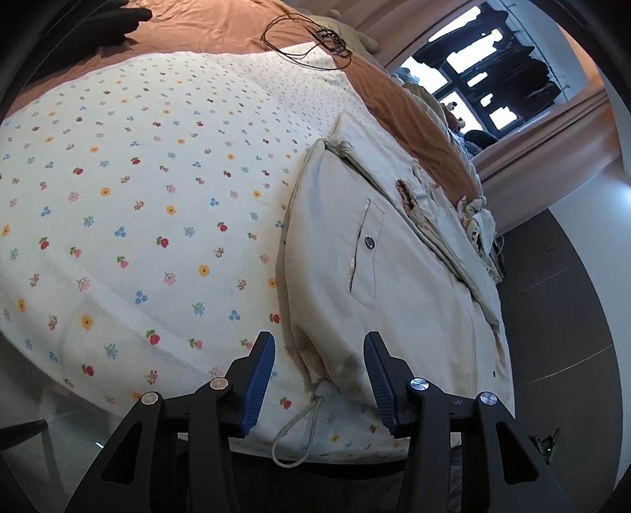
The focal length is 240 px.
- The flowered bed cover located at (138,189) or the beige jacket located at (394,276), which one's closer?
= flowered bed cover
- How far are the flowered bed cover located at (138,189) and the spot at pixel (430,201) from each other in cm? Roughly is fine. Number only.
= 66
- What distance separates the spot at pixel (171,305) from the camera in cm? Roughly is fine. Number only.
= 11
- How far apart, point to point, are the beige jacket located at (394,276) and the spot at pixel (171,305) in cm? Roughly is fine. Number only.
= 22
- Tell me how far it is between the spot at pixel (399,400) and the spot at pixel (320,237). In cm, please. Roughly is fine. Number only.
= 16
